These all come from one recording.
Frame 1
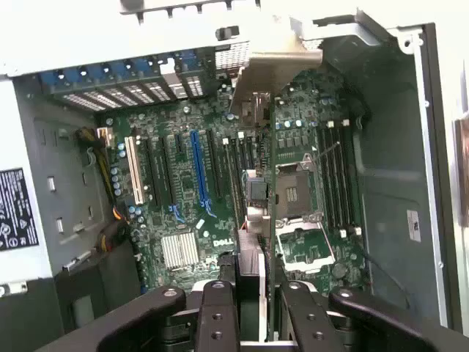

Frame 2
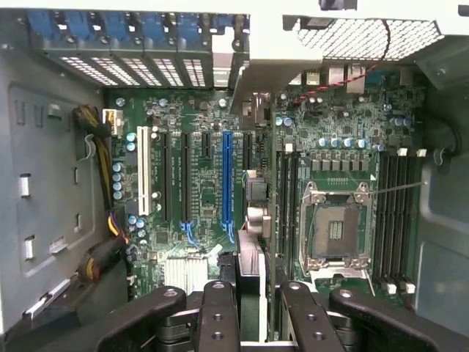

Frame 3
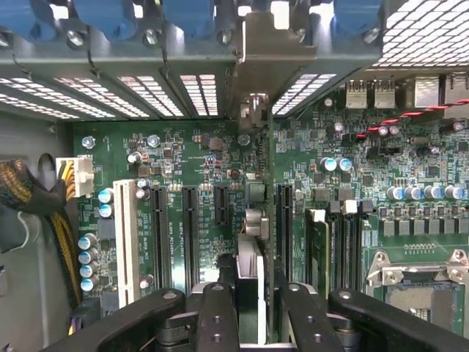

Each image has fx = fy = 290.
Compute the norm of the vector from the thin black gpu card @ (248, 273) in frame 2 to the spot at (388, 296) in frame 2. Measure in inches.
10.8 inches

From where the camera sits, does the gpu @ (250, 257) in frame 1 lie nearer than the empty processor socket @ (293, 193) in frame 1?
yes

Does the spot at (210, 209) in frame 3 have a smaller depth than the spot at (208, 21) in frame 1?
yes

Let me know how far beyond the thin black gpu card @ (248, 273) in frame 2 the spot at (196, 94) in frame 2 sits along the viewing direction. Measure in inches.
6.7 inches

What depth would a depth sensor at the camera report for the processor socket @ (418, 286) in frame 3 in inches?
7.8 inches

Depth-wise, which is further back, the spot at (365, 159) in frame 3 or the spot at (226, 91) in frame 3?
the spot at (365, 159) in frame 3

